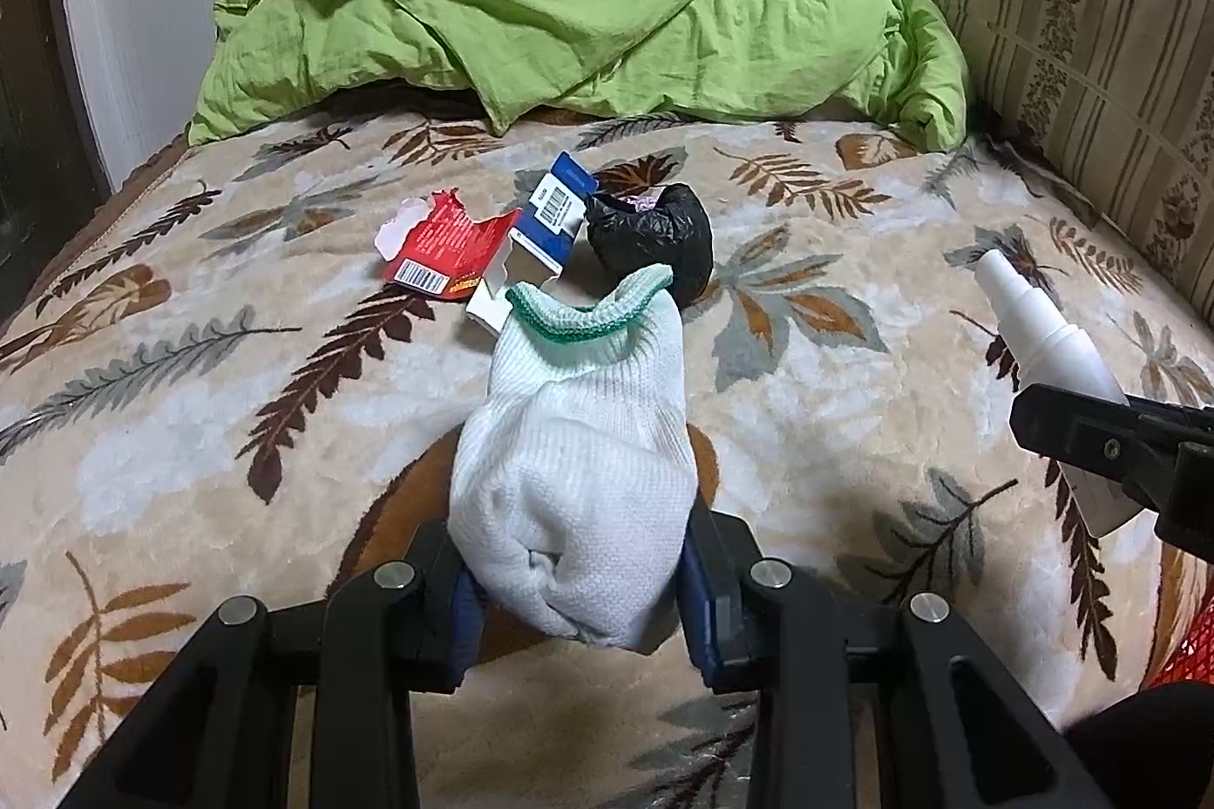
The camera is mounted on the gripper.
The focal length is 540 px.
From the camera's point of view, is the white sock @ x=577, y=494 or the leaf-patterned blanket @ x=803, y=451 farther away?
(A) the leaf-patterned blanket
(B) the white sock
A
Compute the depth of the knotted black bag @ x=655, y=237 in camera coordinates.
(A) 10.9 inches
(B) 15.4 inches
A
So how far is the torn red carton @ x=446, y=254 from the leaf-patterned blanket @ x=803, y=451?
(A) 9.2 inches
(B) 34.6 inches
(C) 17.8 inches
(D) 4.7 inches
A
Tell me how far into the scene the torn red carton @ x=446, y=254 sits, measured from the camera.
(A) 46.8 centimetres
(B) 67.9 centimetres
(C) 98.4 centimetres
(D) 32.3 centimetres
D
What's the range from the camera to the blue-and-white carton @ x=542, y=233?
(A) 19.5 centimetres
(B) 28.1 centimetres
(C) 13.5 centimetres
B
